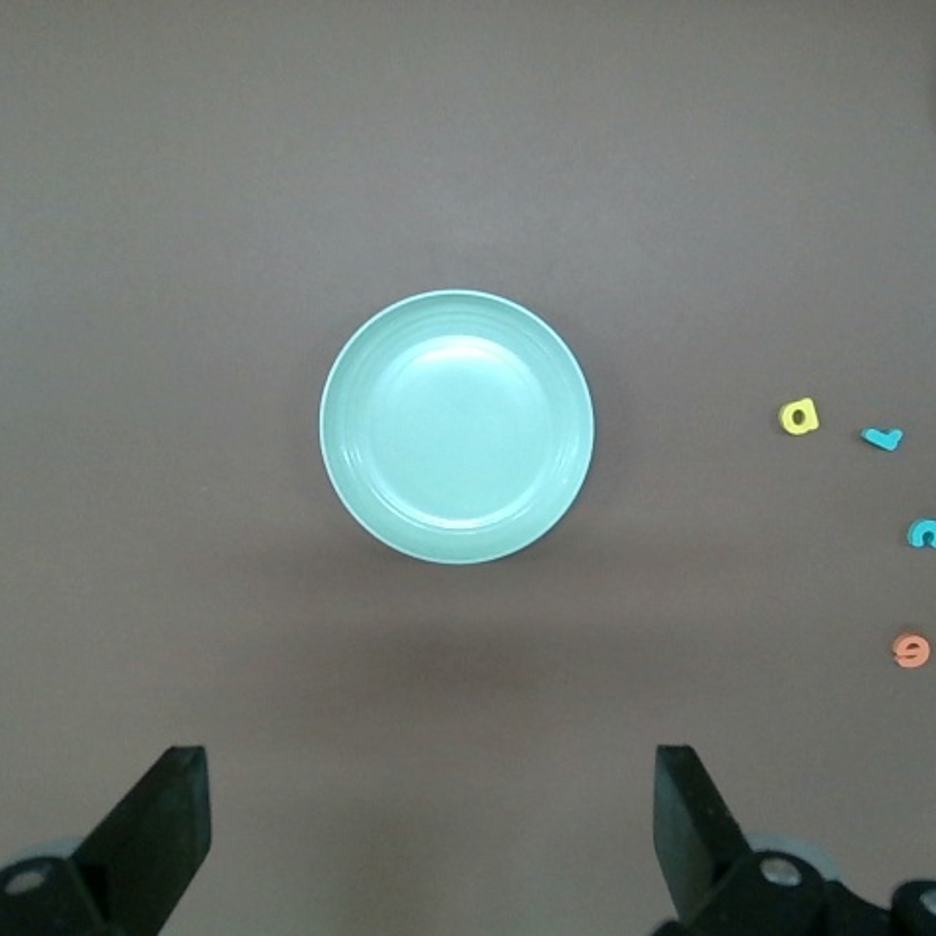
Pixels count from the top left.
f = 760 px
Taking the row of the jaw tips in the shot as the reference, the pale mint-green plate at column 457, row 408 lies above it.
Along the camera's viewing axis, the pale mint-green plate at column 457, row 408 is 0.557 m out.
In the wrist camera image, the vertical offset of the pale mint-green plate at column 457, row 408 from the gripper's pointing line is 0.078 m up.
